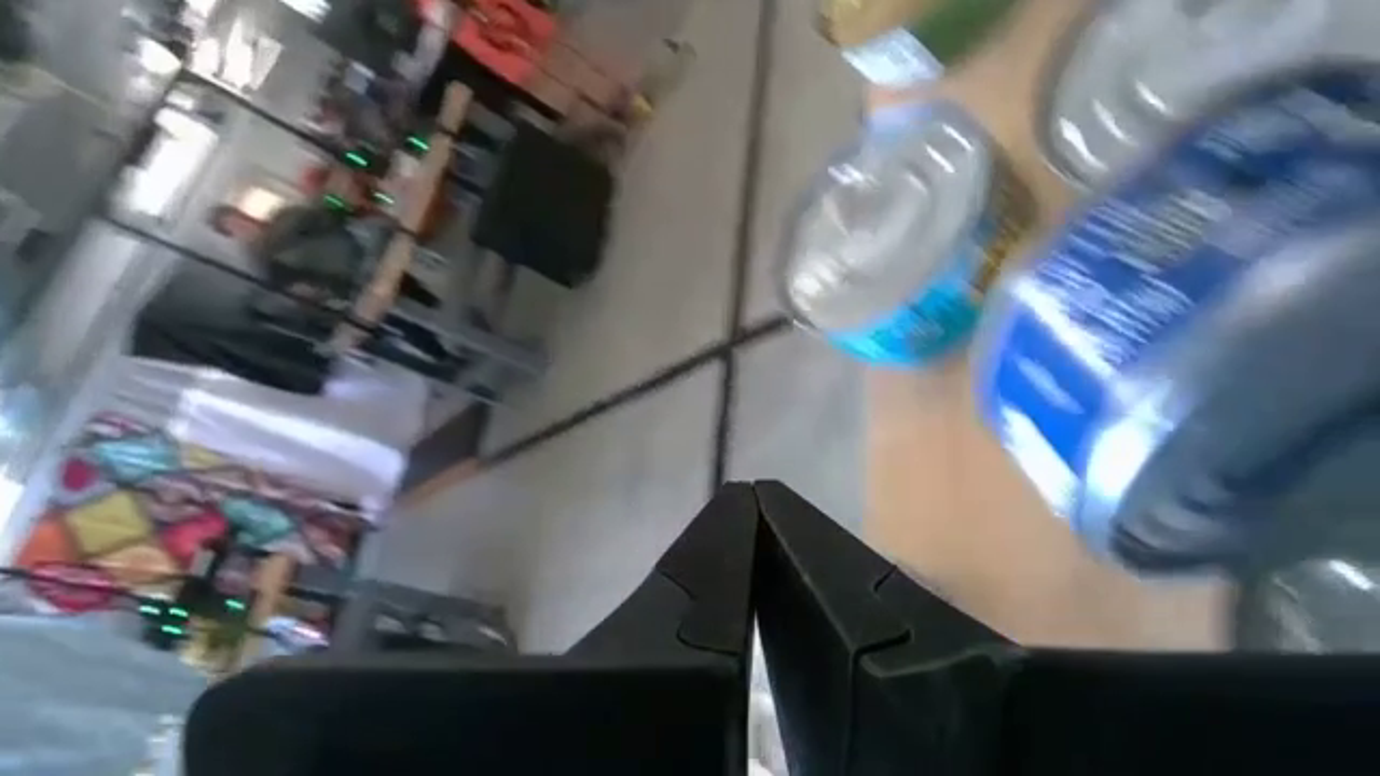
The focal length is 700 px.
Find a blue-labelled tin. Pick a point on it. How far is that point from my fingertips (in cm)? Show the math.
Where the fingertips would meet: pixel (759, 516), depth ≈ 11.0 cm
Blue-labelled tin: pixel (1180, 345), depth ≈ 9.9 cm
Forward = object depth - fingertip depth = 9.9 - 11.0 = -1.1 cm
Right of the fingertips ≈ 6.0 cm
Down from the fingertips ≈ -2.6 cm
Total distance = √(forward² + right² + down²) = √((-1.1)² + 6.0² + (-2.6)²) = 6.6 cm
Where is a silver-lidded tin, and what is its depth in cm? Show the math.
Position in the image: (908, 225)
Edges: (841, 348), (967, 115)
Apparent size = √((967 - 841)² + (348 - 115)²) = 265 px
Physical size ≈ 7.9 cm
Distance from the camera = focal length × physical size / apparent size = 700 × 7.9 / 265 = 20.9 cm
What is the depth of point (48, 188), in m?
3.359
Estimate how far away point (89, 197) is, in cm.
342.6
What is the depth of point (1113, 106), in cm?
17.0
